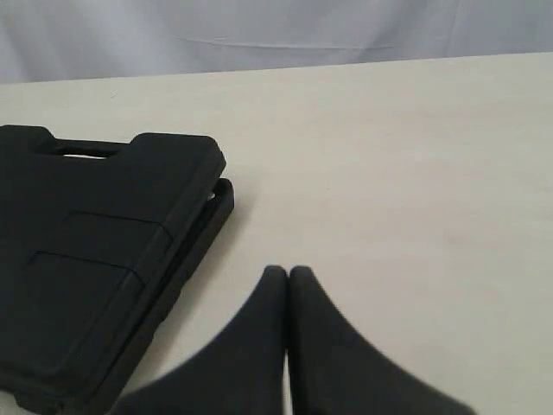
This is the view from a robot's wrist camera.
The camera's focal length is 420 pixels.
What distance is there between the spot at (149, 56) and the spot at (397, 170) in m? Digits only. 0.702
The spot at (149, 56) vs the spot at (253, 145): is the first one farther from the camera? yes
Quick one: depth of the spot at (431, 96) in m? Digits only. 0.527
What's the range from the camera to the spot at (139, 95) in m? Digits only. 0.659
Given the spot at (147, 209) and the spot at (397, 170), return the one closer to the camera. spot at (147, 209)
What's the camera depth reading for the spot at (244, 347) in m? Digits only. 0.074
